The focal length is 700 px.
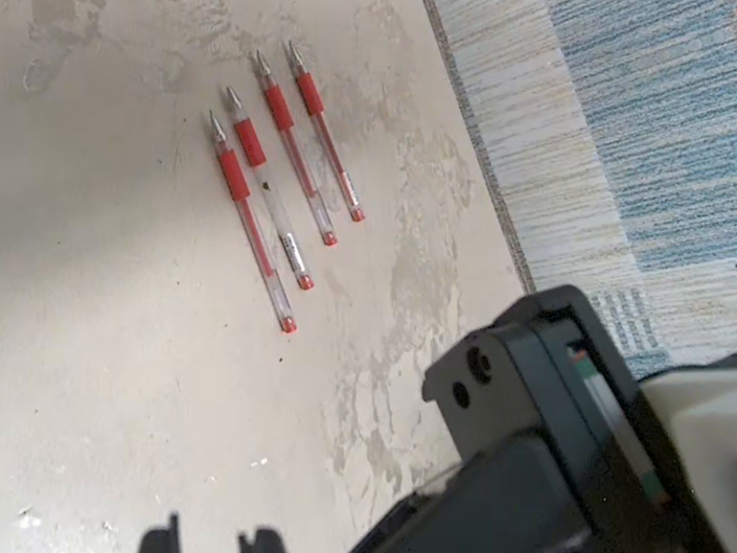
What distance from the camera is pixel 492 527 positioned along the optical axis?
15.0 centimetres

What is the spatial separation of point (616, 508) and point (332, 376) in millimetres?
346

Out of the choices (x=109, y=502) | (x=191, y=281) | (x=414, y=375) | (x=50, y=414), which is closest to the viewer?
(x=50, y=414)

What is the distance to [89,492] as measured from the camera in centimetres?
31.1

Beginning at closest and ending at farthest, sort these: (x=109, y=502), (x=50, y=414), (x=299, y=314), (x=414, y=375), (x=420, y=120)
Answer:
(x=50, y=414) < (x=109, y=502) < (x=299, y=314) < (x=414, y=375) < (x=420, y=120)

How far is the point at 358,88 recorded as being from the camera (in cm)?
59.9

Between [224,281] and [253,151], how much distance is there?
3.49 inches

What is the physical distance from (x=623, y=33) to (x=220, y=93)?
48.9 cm

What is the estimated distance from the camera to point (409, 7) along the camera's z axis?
2.368 ft

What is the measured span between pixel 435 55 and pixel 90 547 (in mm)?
588

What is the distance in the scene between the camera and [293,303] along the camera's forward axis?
468 millimetres

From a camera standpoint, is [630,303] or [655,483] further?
[630,303]

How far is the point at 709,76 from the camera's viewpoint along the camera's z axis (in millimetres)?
744

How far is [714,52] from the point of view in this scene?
0.736 meters

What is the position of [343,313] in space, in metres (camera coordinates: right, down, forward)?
(-0.023, 0.022, 0.517)

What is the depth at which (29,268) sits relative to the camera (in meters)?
0.300

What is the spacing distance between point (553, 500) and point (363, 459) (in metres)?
0.364

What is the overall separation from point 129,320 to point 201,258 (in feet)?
0.218

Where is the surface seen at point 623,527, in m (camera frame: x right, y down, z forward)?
(0.046, 0.043, 0.155)

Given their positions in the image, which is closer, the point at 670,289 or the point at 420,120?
the point at 420,120

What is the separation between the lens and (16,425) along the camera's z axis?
0.284m

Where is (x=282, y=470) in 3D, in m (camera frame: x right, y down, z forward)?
(-0.055, 0.105, 0.431)

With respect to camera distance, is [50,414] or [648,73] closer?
[50,414]
